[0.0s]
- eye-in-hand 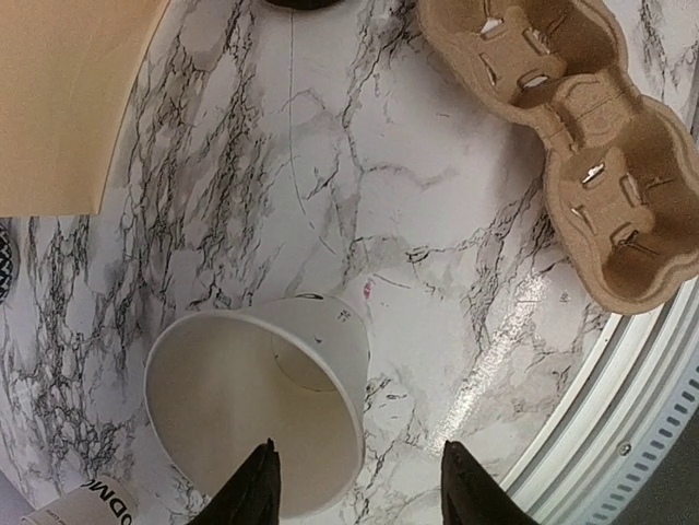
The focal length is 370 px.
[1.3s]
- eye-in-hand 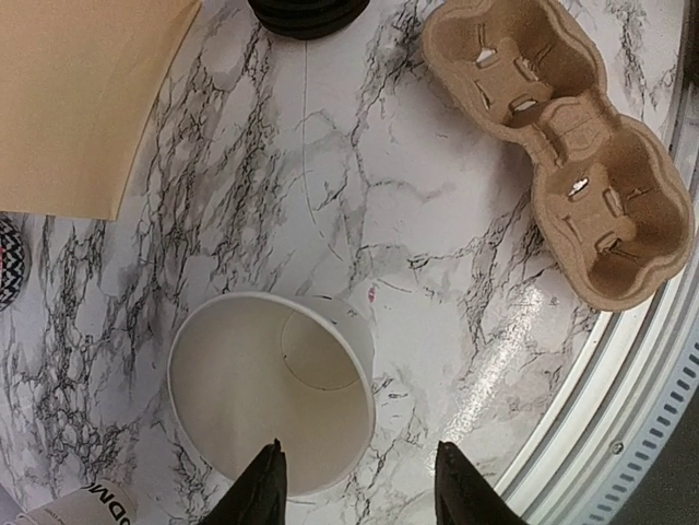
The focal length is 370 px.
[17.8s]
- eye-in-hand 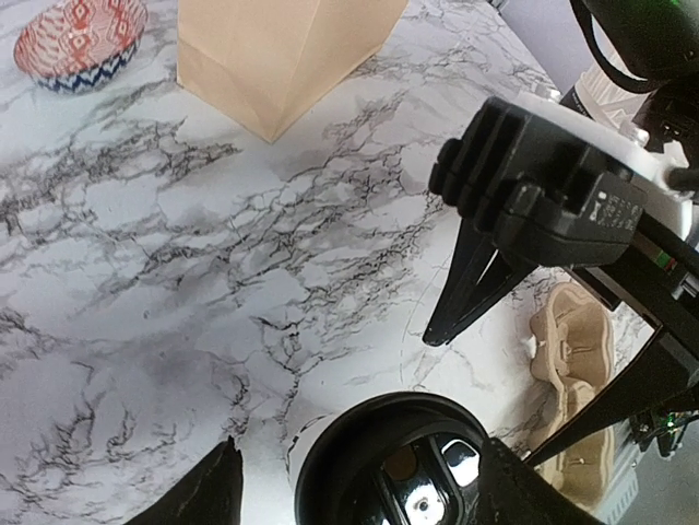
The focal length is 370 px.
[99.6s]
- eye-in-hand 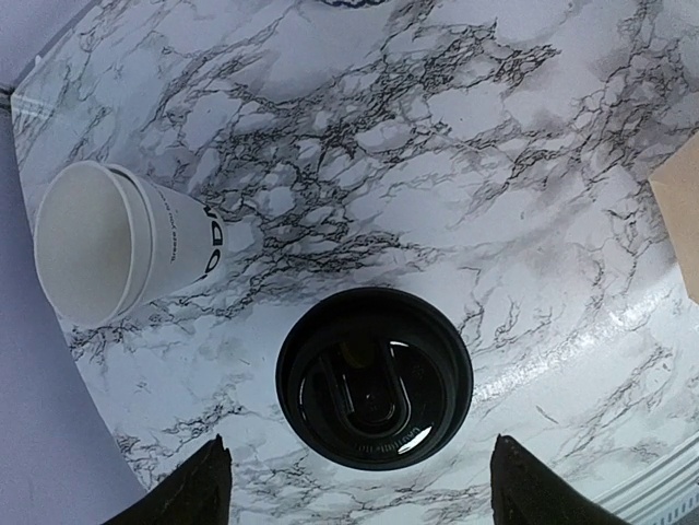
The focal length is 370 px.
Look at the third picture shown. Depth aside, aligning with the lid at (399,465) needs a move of 0.6 in to the right and 1.0 in down.
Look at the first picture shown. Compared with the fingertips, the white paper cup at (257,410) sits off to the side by 2.1 in to the left.
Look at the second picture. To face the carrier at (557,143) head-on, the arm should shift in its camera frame up.
